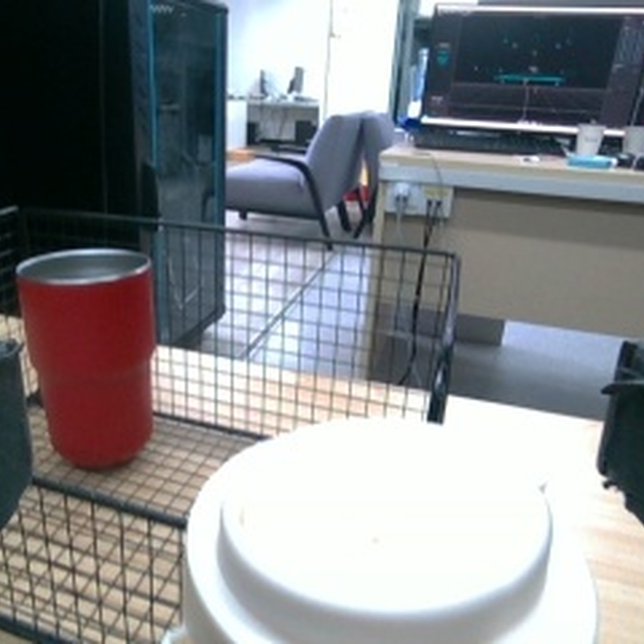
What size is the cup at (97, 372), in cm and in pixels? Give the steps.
Real size: about 14.9 cm
Edges: (80, 251), (110, 464)
Size in pixels = sqrt((110 - 80)^2 + (464 - 251)^2) = 215 px
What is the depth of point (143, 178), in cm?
153.2
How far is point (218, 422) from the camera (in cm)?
47.2
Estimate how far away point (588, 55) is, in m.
1.674
